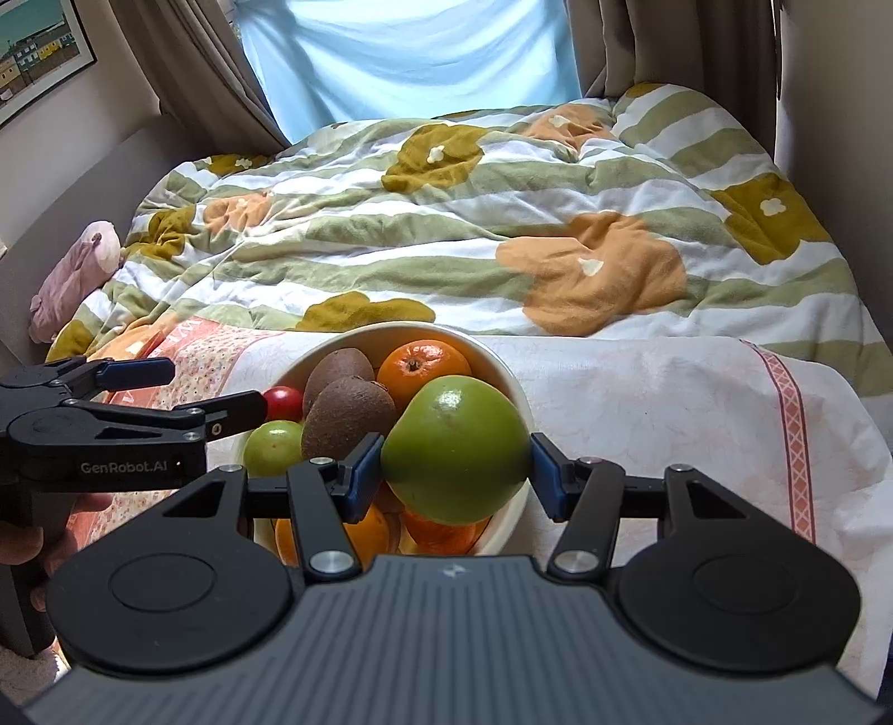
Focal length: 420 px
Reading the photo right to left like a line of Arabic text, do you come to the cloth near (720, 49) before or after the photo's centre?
Before
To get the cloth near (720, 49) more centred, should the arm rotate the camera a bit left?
No
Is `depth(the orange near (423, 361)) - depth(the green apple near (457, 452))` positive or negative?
Positive
